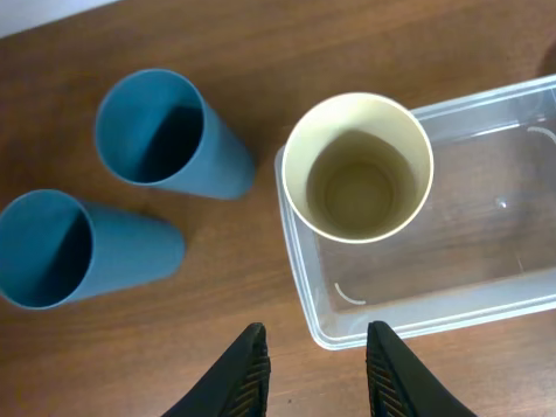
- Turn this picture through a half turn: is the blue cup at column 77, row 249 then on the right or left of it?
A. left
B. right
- B
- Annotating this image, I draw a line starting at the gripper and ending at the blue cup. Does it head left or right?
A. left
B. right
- A
